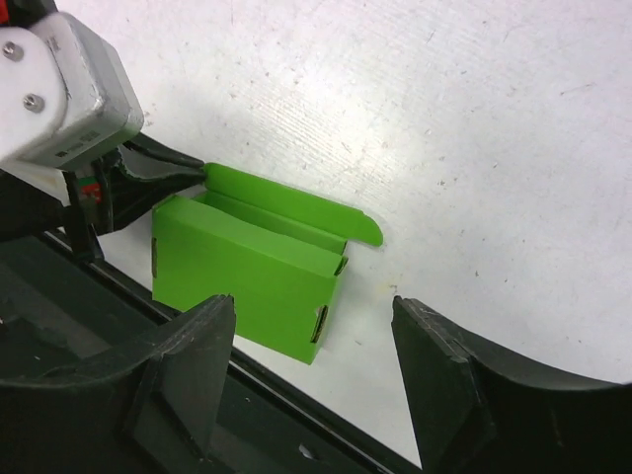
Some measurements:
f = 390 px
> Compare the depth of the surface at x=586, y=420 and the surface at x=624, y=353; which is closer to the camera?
The surface at x=586, y=420.
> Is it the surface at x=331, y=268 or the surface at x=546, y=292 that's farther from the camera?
The surface at x=546, y=292.
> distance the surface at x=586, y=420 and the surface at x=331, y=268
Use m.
0.195 m.
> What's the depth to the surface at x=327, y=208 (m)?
0.288 m.
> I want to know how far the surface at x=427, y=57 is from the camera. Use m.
0.282 m.
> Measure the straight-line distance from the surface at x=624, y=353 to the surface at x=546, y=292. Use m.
0.068 m.
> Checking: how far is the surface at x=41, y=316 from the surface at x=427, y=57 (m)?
0.368 m.
